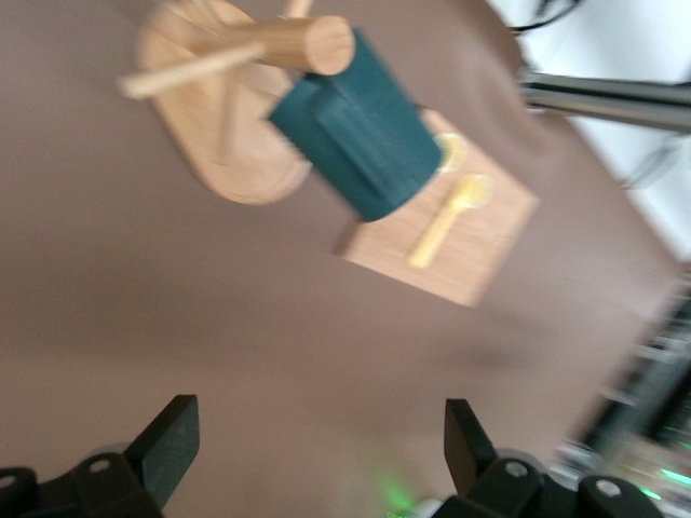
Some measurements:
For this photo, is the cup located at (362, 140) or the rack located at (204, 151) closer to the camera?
The cup.
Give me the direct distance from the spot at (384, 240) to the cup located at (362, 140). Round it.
Approx. 0.39 m.
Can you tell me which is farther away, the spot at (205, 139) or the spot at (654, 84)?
The spot at (654, 84).
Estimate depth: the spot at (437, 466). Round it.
Approx. 1.05 m.
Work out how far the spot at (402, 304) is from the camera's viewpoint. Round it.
Approx. 0.73 m.
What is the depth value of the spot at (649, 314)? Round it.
Approx. 1.33 m.
